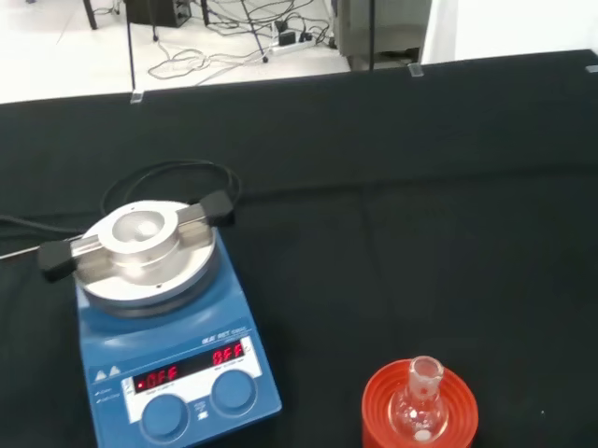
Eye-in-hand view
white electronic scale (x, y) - Not in this picture.
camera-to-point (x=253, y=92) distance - 39 in.
